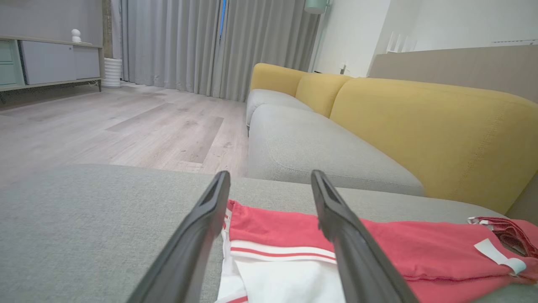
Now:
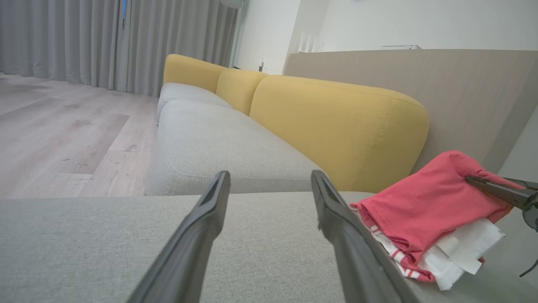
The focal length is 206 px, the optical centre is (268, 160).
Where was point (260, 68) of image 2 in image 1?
[342, 71]
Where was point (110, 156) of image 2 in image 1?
[212, 150]
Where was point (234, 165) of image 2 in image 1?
[326, 163]
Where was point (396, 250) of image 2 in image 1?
[502, 254]
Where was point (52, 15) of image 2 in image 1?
[168, 36]
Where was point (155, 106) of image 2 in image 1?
[243, 110]
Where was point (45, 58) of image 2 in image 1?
[163, 71]
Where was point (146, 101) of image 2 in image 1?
[234, 106]
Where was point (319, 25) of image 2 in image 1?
[412, 22]
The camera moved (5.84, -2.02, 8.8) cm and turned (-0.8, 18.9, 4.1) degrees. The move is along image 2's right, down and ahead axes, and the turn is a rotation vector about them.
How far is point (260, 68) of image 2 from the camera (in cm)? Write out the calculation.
In image 1: (342, 71)
Lens distortion: small
Without the rotation = (342, 71) rotated by (0.8, -18.9, -4.1) degrees = (265, 70)
Parallax in x = 265 - 260 = 5 px, too small to triangulate
Depth ≈ 223.7 cm
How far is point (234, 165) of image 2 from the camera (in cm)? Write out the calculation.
In image 1: (326, 163)
Lens distortion: small
Without the rotation = (326, 163) rotated by (0.8, -18.9, -4.1) degrees = (257, 158)
Parallax in x = 257 - 234 = 23 px
Pixels from centre = 257 - 268 = -11 px
Depth = (focal length × move right - pixels from centre × move ahead) / parallax = (206 × 5.84 - (-11) × 8.8) / 23 = (1203.04 - (-96.8)) / 23 = 1299.84 / 23 = 56.5 cm
